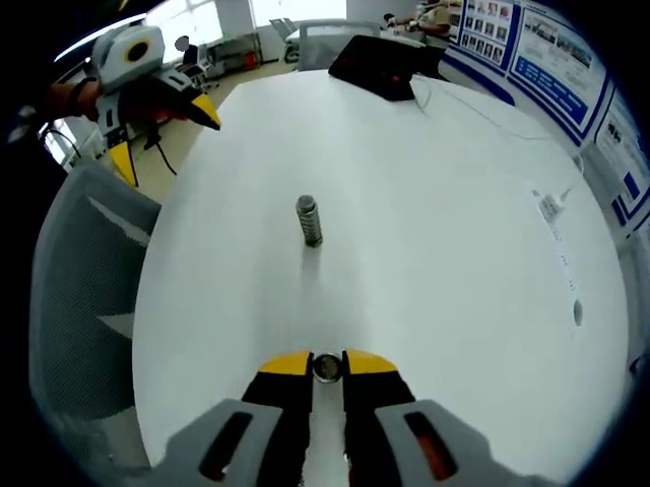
Estimate depth: the spring at <308, 212>. Tell me briefly.
Answer: That's 14.6 centimetres.
I'm wondering how far the surface at <204, 132> is from the spring at <308, 212>. Tell me briefly.
Answer: 33.8 centimetres or so.
For this photo, is the surface at <348, 124> or the surface at <183, 333> closer to the camera? Tell me briefly.
Answer: The surface at <183, 333>, it seems.
I want to know how far the surface at <295, 279> is from the camera. Tell me briefly.
Answer: It's roughly 17.9 centimetres from the lens.
So which is further, the surface at <204, 132> or the surface at <246, 298>? Tell me briefly.
Answer: The surface at <204, 132> is further away.
Say the depth of the surface at <432, 359>. Tell me briefly.
Answer: Approximately 14.4 centimetres.
Along the viewing direction, how far away is the surface at <290, 289>? Tell me briefly.
Answer: The camera is 17.5 centimetres from the surface at <290, 289>.
